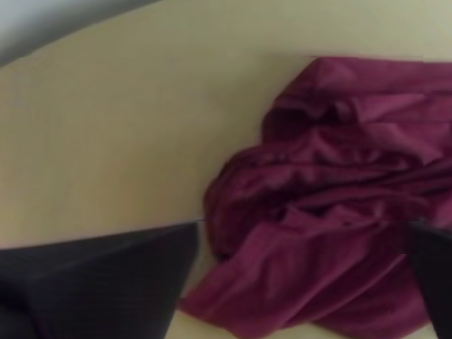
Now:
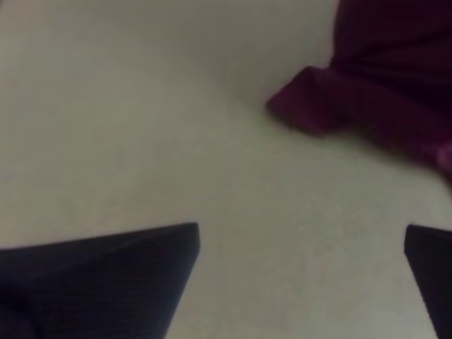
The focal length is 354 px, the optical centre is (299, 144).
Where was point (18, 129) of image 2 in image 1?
hidden
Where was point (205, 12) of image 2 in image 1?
[156, 114]
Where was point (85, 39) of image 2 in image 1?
[54, 157]
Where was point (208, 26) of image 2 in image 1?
[162, 131]
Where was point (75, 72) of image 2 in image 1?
[55, 195]
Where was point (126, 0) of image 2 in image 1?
[80, 105]
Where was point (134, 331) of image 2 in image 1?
on the gripper
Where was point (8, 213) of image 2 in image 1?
hidden
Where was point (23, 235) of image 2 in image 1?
out of view
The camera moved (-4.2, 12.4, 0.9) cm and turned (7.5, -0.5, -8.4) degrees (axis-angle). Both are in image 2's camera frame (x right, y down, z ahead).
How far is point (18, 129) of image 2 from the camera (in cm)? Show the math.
Same point in image 1: hidden, so can't triangulate
Estimated depth ≈ 25.4 cm
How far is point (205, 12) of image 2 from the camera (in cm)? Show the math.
Same point in image 1: (156, 114)
Lens distortion: too large to triangulate
Estimated depth ≈ 32.6 cm
